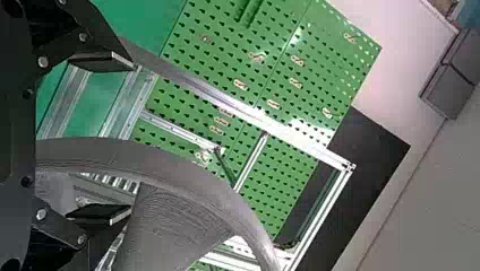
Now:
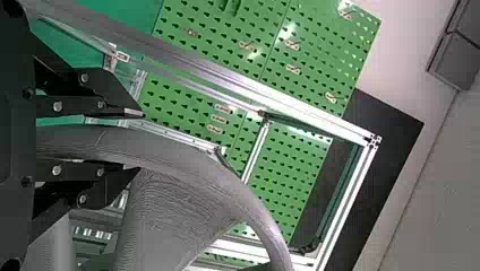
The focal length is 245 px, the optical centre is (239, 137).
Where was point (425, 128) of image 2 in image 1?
[411, 149]
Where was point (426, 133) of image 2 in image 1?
[412, 155]
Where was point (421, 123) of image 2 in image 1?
[408, 145]
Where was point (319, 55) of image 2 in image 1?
[321, 73]
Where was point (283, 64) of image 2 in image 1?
[287, 78]
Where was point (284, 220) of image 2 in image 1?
[271, 221]
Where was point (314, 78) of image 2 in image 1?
[313, 93]
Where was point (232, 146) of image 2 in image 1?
[231, 147]
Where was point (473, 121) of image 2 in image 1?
[456, 149]
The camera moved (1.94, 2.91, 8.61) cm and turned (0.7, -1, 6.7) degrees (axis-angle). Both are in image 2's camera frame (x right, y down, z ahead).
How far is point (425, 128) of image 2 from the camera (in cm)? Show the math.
In image 1: (411, 149)
Lens distortion: small
Corrected for the turn = (411, 149) rotated by (-0.7, 1, -6.7) degrees = (418, 132)
Disparity in x = 418 - 425 = -7 px, too small to triangulate
Depth by eye ~ 158.6 cm
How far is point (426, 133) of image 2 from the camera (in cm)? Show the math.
In image 1: (412, 155)
Lens distortion: small
Corrected for the turn = (412, 155) rotated by (-0.7, 1, -6.7) degrees = (420, 137)
Disparity in x = 420 - 426 = -6 px, too small to triangulate
Depth by eye ~ 159.6 cm
